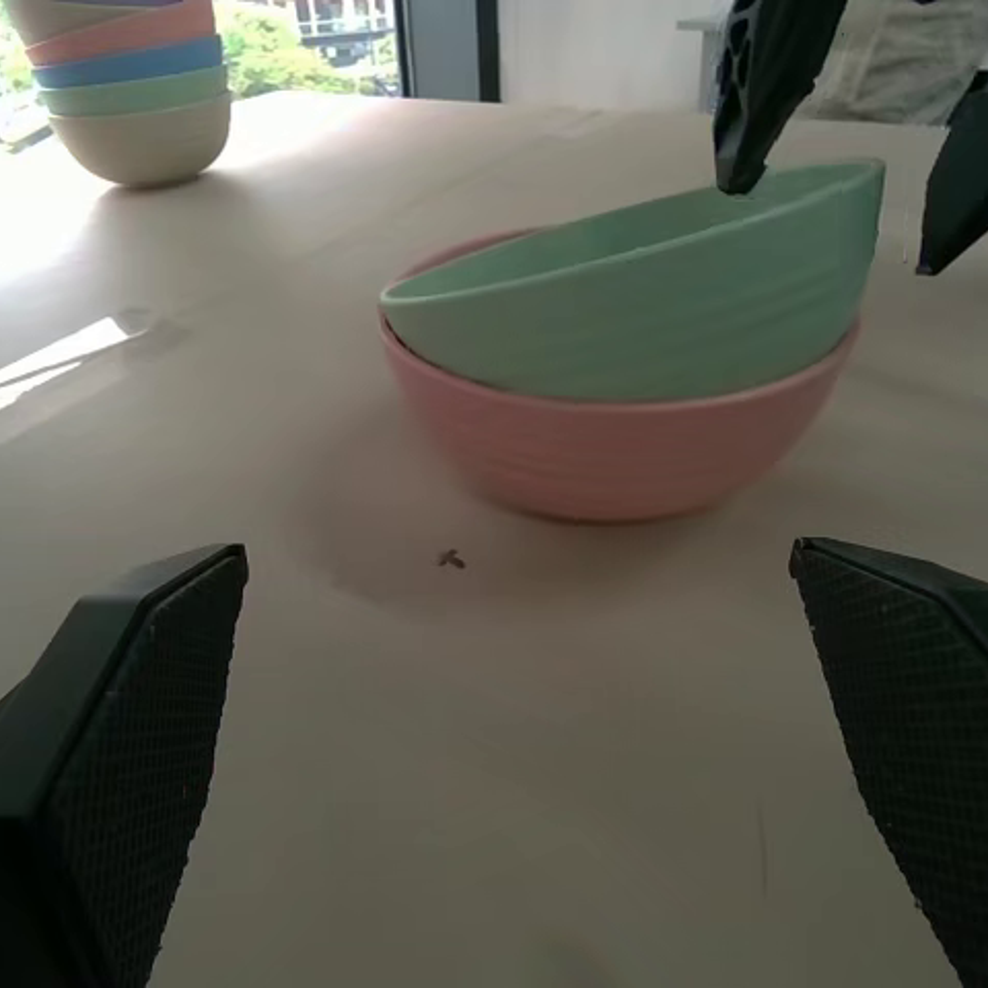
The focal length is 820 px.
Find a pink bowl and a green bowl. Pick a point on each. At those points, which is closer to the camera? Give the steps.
Pink bowl: pixel (577, 462), depth ~ 20.0 cm
Green bowl: pixel (704, 293), depth ~ 17.3 cm
Comparison: 17.3 < 20.0
Answer: green bowl
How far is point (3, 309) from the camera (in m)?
0.427
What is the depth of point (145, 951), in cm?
7.0
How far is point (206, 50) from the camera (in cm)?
54.7
